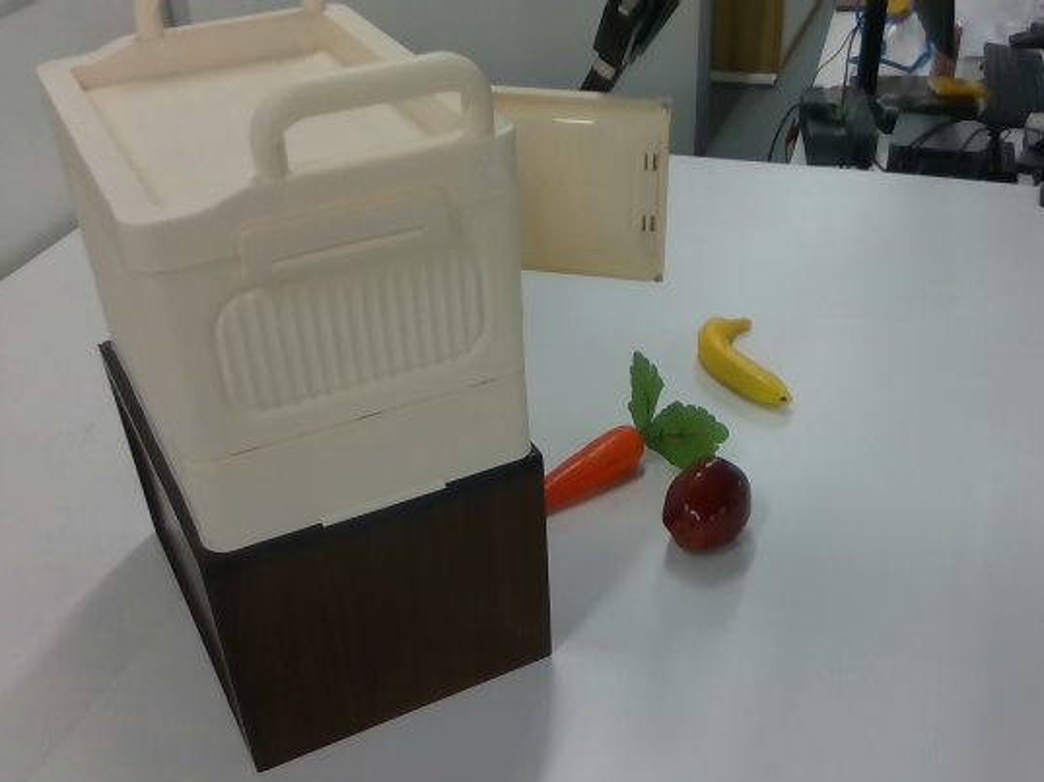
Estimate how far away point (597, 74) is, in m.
0.952
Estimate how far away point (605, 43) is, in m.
0.922
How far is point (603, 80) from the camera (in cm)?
95.3
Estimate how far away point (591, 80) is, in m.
0.956
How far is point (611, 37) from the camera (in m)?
0.903
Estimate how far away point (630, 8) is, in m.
0.878
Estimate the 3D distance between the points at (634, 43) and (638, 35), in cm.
0.7
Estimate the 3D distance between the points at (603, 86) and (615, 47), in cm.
4.0
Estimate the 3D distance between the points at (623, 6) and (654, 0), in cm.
2.9
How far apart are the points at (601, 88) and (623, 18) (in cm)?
8.4
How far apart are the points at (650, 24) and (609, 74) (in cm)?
5.3
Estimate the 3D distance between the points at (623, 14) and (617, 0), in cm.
1.1
